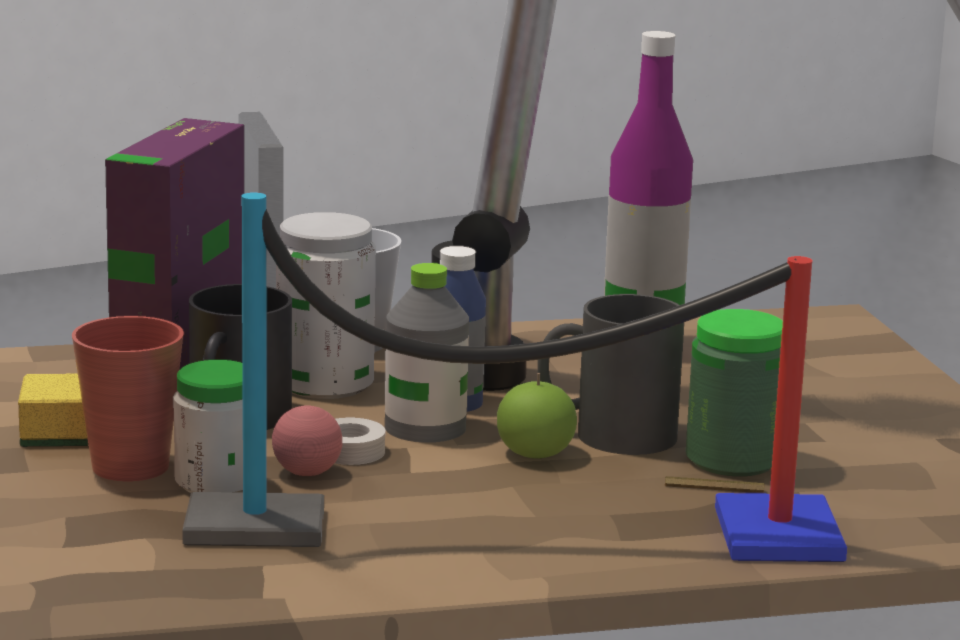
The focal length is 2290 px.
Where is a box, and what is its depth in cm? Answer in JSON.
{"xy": [174, 219], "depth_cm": 195.4}
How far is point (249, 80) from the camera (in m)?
4.890
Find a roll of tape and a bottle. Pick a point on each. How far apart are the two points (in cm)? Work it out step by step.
Roll of tape: at (361, 441), depth ≈ 187.3 cm
Bottle: at (650, 187), depth ≈ 208.1 cm
Difference across the image ≈ 33.4 cm
Depth difference = 208.1 - 187.3 = 20.8 cm
Straight-line distance = sqrt(difference across the image^2 + depth difference^2) = sqrt(33.4^2 + 20.8^2) = 39.3 cm
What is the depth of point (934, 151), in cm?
591.3
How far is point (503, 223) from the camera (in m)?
2.000
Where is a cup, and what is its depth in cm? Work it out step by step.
Location: (128, 393)
Opposite edges: (128, 316), (128, 480)
Span in pixels = 480 - 316 = 164 px
Actual span ≈ 13.5 cm
Distance from the camera = focal length * actual span / span in pixels = 2290 * 13.5 / 164 = 188.5 cm
